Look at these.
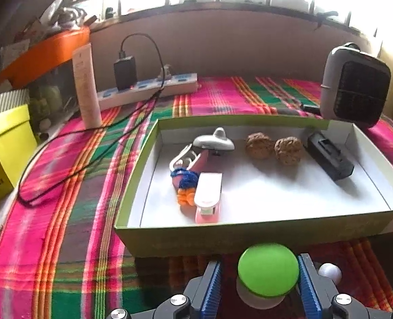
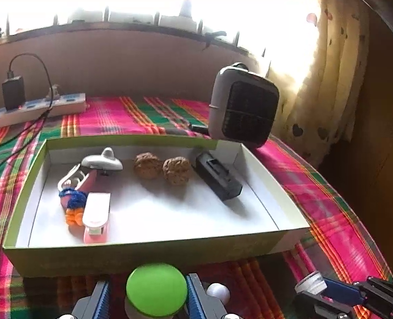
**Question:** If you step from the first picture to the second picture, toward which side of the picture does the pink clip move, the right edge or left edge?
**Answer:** left edge

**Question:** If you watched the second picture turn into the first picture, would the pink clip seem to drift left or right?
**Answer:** right

